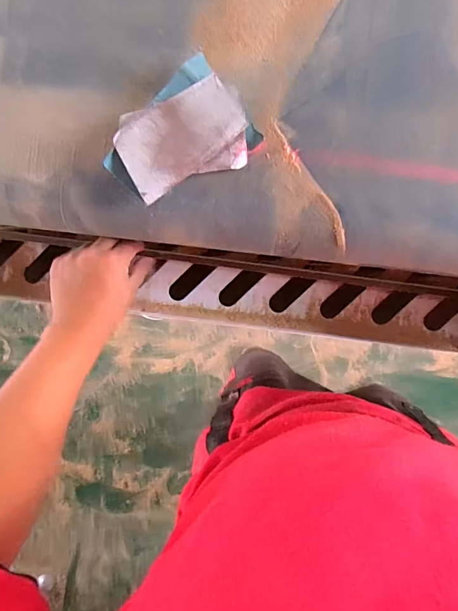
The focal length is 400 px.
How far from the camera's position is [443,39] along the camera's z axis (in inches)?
14.20

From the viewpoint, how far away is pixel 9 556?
0.310m

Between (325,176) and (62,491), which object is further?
(62,491)

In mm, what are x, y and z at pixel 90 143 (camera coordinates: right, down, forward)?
(-133, -155, 388)

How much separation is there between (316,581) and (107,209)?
0.346 metres

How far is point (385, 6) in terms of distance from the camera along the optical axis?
366mm

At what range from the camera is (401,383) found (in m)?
1.348

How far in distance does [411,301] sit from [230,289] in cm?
22.8

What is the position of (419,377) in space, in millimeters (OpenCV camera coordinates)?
(631, 238, 1336)

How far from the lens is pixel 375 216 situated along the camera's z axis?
1.211 feet

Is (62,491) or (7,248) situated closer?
(7,248)

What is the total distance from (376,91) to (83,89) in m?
0.276

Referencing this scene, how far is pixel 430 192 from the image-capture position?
364 millimetres

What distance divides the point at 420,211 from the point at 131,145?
0.267 m

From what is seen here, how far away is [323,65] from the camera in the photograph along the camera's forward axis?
37.3cm

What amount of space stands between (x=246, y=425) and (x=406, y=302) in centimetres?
25.2

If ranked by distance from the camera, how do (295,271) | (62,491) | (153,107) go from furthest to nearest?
(62,491) → (295,271) → (153,107)

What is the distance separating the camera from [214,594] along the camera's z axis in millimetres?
180

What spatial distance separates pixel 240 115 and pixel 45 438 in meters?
0.332

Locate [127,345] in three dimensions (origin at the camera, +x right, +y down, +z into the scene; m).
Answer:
(-0.339, 0.134, 1.345)

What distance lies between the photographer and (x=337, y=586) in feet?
0.581

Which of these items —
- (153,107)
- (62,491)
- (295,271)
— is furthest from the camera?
(62,491)

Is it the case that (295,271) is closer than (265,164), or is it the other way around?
(265,164)
